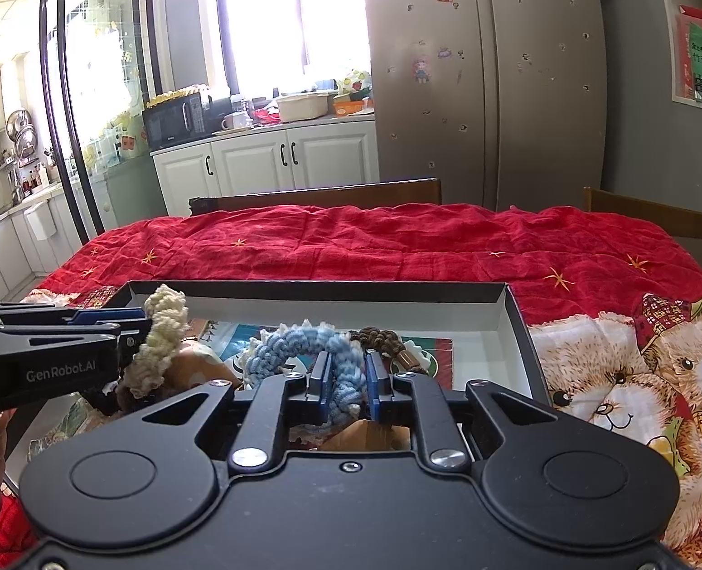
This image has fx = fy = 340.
Depth to pixel (490,253), please.
Answer: 31.3cm
Quick one: how much further out is pixel (177,200) than pixel (601,184)?
Answer: 76.4cm
Is pixel (290,144) nearer to the point the photo was taken from than pixel (492,290)? Reply YES or NO.
Answer: NO
How far does the camera sit from pixel (339,381)?
Answer: 13.0cm
What's the camera depth reading for pixel (218,193)?
Answer: 173.5cm
How far is it from pixel (177,200) over to pixel (492,290)?
Answer: 203.2cm
